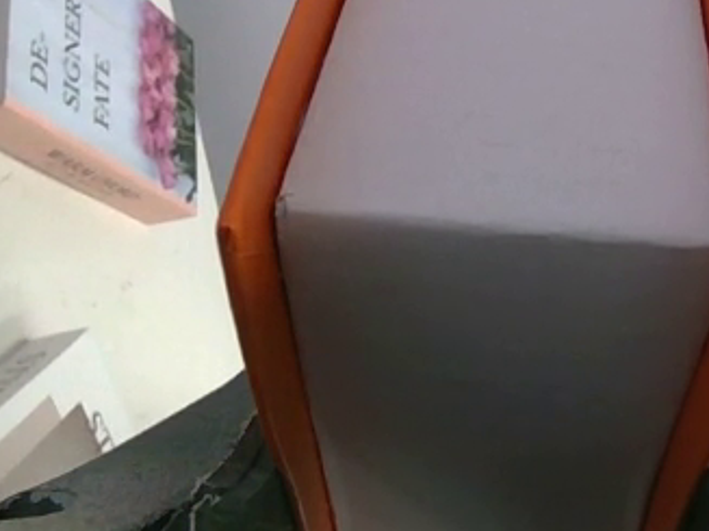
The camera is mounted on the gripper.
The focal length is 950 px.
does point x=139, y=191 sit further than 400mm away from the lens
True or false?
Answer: True
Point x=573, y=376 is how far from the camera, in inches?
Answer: Point x=573, y=376 sits about 3.1in away.
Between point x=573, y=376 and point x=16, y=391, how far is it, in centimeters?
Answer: Roughly 49.0cm in a straight line.
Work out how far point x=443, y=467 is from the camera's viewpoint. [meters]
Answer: Maybe 0.092m.
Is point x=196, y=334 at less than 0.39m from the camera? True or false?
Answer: False
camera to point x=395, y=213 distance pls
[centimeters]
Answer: It's roughly 7.0cm from the lens.
